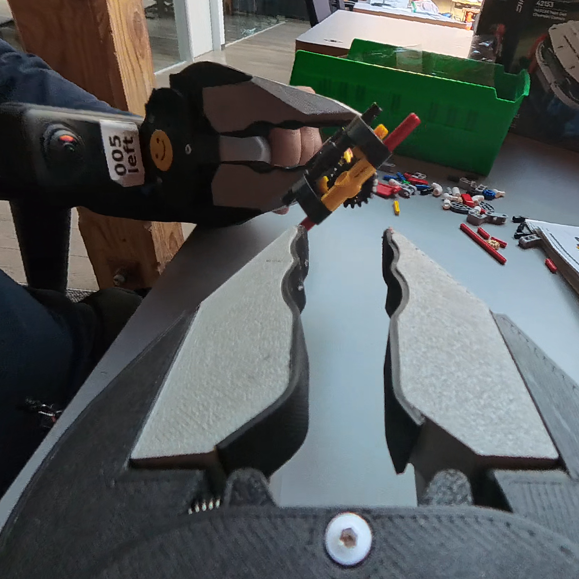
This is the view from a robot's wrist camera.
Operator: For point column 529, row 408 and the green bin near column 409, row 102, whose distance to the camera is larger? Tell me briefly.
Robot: The green bin near column 409, row 102 is the farther one.
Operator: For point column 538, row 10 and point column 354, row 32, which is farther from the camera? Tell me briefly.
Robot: It's point column 354, row 32.
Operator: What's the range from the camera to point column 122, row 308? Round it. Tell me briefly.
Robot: 43cm.
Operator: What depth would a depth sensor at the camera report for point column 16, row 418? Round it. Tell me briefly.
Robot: Close to 25cm.
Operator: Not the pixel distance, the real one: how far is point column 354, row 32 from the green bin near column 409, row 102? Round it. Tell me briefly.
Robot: Roughly 60cm.
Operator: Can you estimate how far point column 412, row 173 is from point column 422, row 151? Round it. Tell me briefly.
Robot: Somewhere around 6cm.
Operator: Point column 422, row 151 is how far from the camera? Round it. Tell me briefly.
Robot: The depth is 48cm.
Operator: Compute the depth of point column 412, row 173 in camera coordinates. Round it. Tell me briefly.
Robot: About 44cm from the camera.
